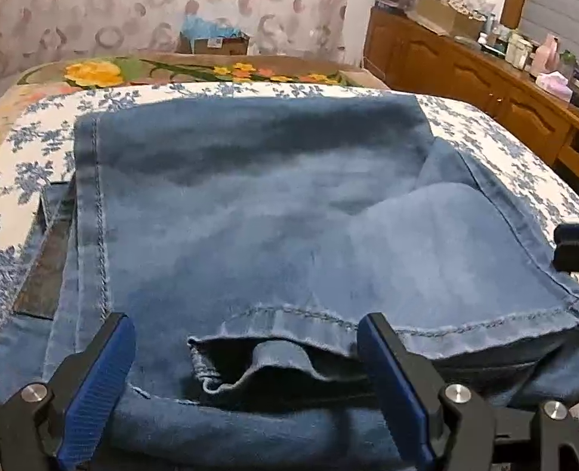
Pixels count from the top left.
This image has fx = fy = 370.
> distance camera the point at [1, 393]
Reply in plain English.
In camera coordinates, the point at [1, 393] has a depth of 97 millimetres.
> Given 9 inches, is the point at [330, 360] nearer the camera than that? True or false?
True.
